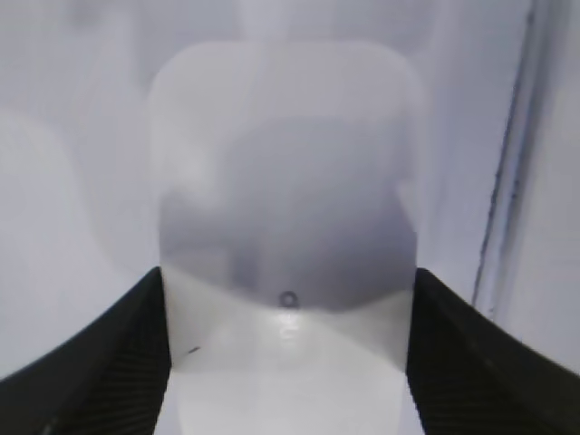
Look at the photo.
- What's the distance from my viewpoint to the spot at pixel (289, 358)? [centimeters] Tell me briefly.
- 11.8 centimeters, roughly.
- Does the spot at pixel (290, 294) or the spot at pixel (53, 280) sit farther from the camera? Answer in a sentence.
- The spot at pixel (53, 280) is the farther one.
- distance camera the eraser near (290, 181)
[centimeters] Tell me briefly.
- Approximately 10.6 centimeters.
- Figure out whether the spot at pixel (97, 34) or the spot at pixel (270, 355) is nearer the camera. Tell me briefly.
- The spot at pixel (270, 355), it seems.
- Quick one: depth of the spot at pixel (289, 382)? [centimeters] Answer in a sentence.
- I'd say 12.0 centimeters.
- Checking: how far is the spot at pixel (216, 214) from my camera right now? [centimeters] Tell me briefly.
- Approximately 10.7 centimeters.
